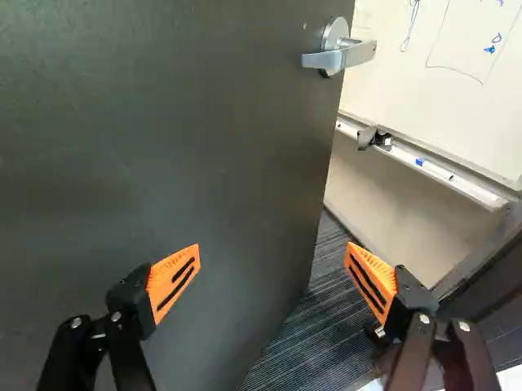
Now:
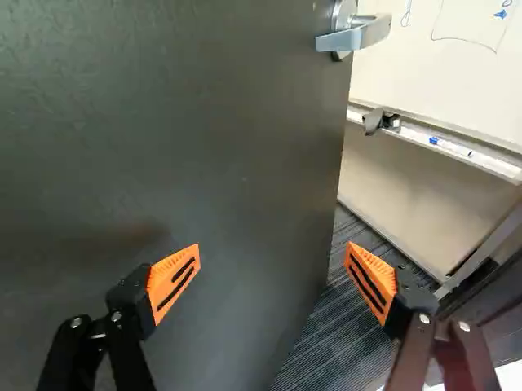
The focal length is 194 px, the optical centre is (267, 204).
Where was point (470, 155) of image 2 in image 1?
[451, 179]
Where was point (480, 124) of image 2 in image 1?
[463, 150]
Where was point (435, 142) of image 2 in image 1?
[421, 164]
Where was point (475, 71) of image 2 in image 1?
[463, 100]
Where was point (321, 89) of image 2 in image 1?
[309, 101]
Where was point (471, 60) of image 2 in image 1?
[459, 90]
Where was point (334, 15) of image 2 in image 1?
[324, 37]
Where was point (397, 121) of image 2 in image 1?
[389, 140]
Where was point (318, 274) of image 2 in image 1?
[299, 278]
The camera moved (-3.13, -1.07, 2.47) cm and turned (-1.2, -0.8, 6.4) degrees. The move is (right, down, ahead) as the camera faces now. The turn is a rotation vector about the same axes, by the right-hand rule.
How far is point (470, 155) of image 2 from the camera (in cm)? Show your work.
Same point in image 1: (451, 179)
Lens distortion: too large to triangulate
Estimated depth ≈ 53.9 cm
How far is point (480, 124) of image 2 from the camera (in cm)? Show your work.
Same point in image 1: (463, 150)
Lens distortion: too large to triangulate
Estimated depth ≈ 53.2 cm
